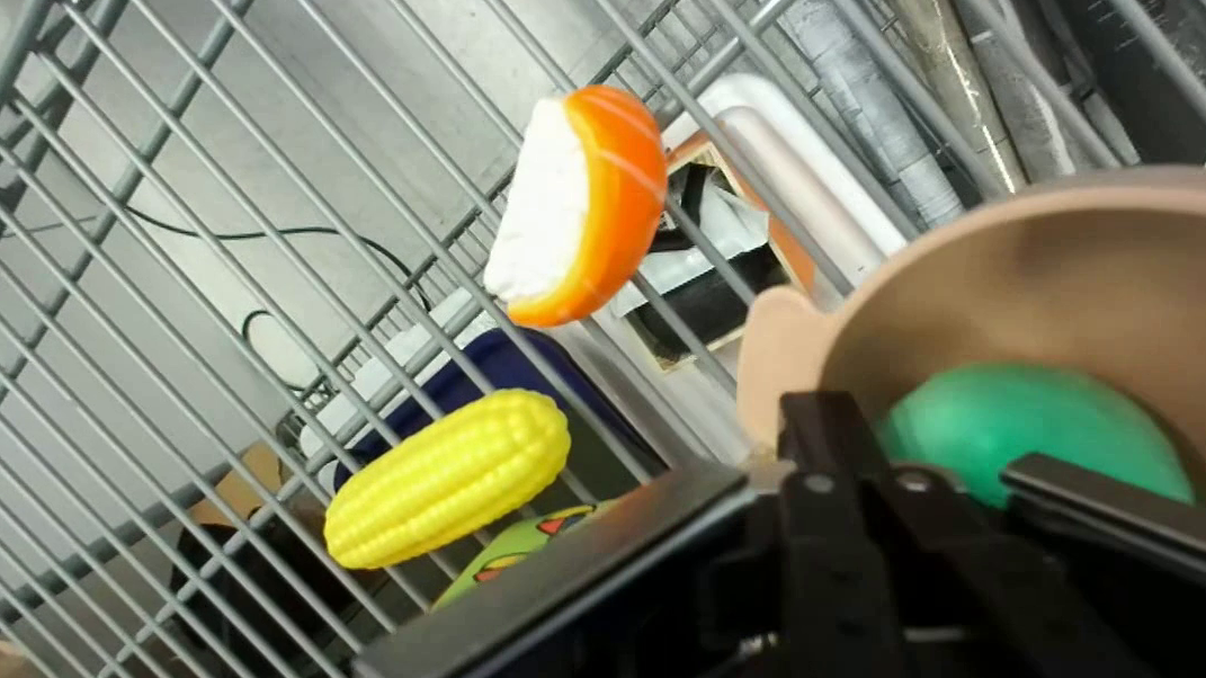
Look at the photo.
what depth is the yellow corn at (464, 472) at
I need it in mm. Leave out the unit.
212
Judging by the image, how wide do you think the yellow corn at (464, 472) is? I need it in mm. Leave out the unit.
30
